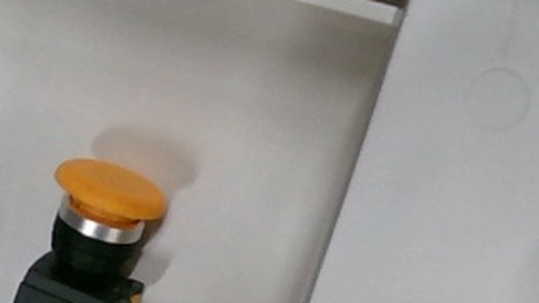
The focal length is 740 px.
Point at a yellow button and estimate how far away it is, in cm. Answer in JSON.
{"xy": [109, 193], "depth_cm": 24.5}
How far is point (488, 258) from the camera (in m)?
0.194
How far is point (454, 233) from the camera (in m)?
0.193
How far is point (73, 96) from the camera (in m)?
0.269
